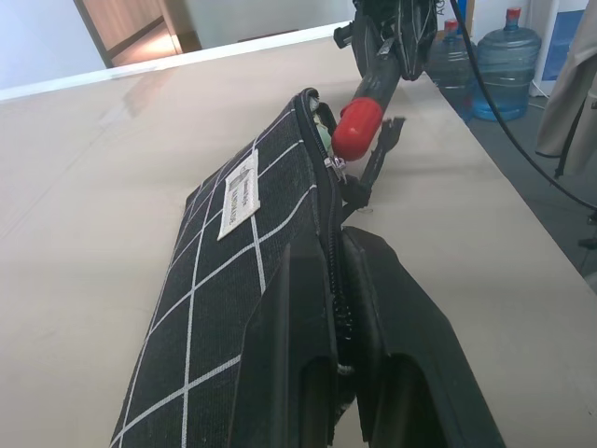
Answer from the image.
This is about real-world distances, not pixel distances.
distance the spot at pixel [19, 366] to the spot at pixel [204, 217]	14.5 cm
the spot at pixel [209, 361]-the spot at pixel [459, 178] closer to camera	the spot at pixel [209, 361]
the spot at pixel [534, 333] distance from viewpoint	16.7 cm
